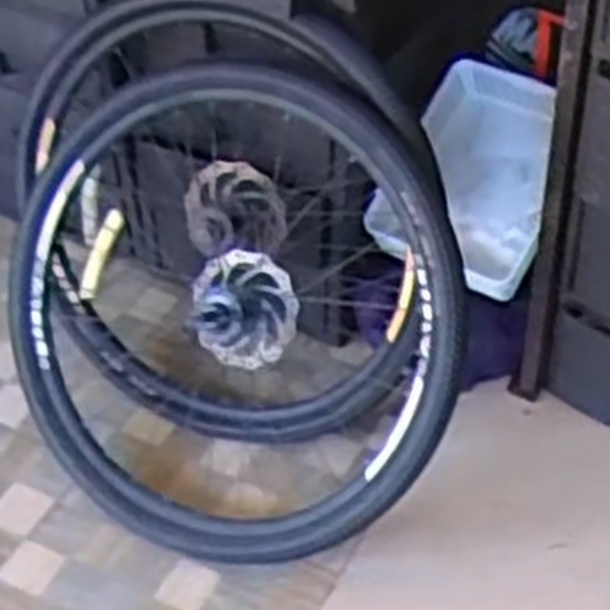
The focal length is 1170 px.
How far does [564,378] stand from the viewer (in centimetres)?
164.1

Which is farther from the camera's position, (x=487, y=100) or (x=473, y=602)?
(x=487, y=100)

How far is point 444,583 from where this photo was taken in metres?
1.523

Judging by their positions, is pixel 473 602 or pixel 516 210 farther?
pixel 516 210

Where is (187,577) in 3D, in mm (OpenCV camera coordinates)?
(-149, 351, 1537)

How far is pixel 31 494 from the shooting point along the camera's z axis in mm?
1651

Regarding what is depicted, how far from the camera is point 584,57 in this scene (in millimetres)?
1283

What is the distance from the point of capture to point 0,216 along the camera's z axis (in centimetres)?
206.6

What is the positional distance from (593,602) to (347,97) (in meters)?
0.720

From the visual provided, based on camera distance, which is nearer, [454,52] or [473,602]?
[473,602]

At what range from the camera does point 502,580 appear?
4.999 ft

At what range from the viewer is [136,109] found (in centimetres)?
150.6

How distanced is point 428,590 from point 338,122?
613 mm

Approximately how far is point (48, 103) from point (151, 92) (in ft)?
0.846

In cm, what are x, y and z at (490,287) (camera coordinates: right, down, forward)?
(26.9, -2.5, 167.2)

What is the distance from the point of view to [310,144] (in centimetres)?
153.4

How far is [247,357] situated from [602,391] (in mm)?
496

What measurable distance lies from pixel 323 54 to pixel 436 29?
0.297m

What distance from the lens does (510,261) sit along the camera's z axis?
1722 mm

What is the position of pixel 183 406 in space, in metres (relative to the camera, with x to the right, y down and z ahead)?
(-0.171, 0.144, 1.695)

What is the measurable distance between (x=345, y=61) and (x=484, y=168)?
0.444m
